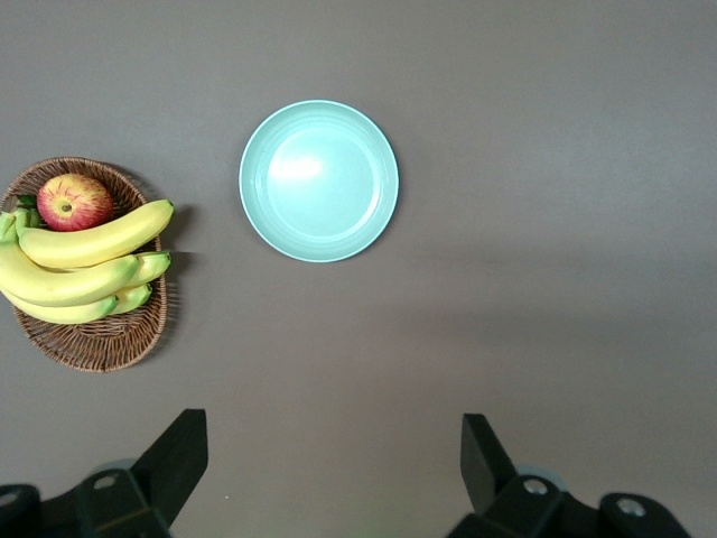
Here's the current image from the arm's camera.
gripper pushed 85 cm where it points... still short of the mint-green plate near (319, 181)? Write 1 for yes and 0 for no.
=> 0
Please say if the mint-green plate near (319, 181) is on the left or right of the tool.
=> I'm going with left.
